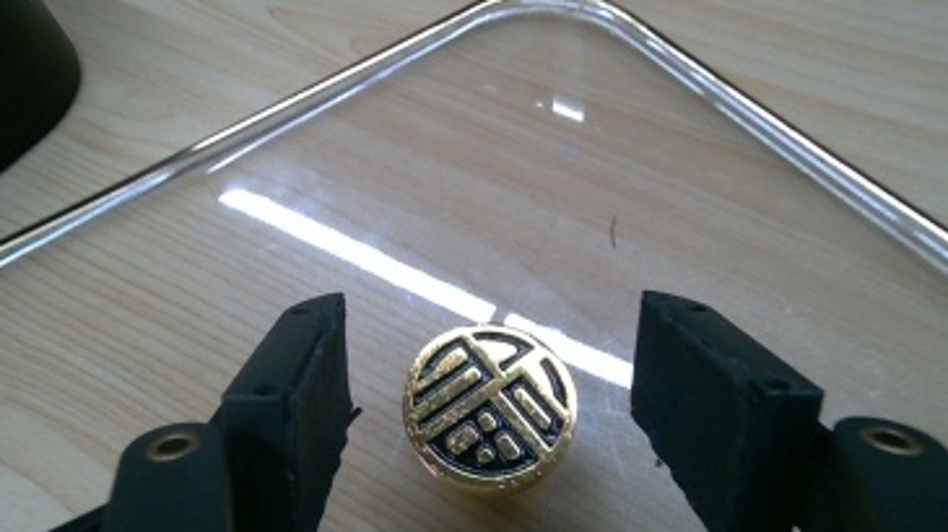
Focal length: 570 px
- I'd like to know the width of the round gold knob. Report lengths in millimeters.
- 29 mm
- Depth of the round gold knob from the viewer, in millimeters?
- 90 mm
